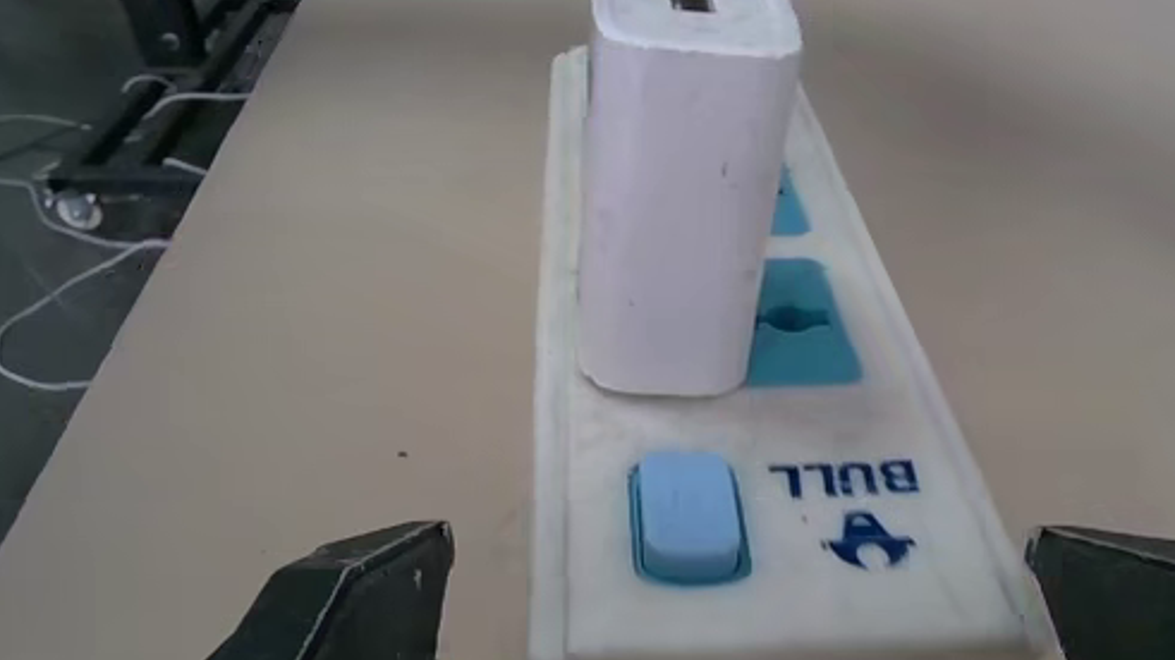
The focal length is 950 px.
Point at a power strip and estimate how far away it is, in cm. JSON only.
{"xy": [728, 582], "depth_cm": 10.5}
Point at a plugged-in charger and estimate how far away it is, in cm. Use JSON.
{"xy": [685, 175], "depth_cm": 10.7}
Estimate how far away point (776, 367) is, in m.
0.13
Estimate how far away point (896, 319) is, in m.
0.14
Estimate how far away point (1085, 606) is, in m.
0.10
